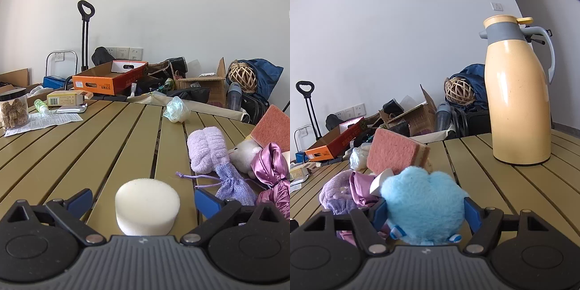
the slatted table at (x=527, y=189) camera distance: 22.3 centimeters
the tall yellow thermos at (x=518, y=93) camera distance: 26.6 centimeters
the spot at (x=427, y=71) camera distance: 108.5 centimeters
